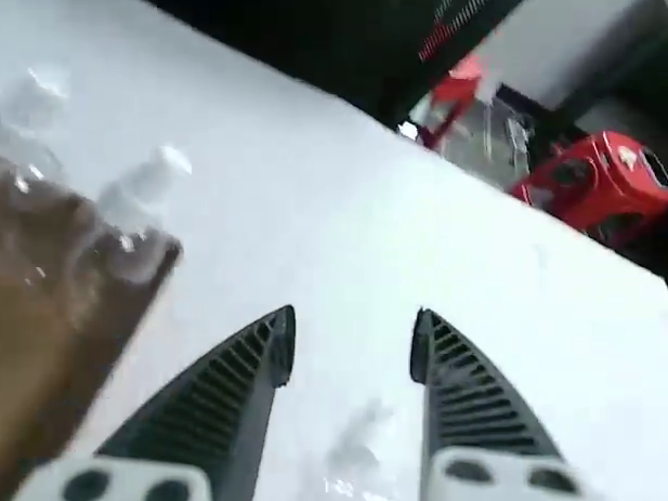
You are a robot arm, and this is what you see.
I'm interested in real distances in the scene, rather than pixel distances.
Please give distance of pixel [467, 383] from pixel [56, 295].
25.9 cm
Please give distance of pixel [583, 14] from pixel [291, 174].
179.8 cm
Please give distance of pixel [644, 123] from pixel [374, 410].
196.0 cm
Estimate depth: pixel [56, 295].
28.2 cm
